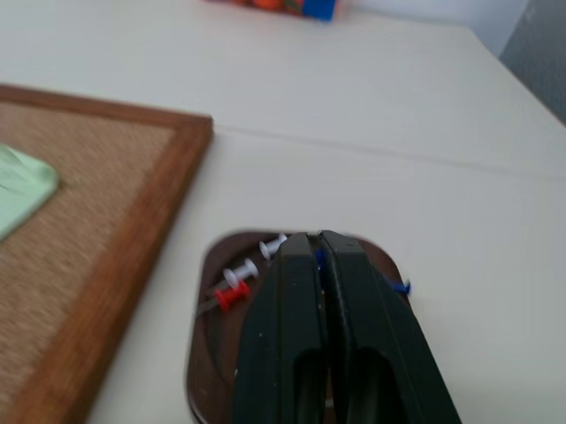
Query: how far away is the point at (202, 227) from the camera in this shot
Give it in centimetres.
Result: 17.6cm.
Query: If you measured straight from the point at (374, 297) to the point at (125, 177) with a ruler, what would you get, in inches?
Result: 6.1in.
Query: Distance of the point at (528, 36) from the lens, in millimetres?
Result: 512mm.
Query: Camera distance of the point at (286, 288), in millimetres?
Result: 68mm.
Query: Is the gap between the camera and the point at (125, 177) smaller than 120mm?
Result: Nope.
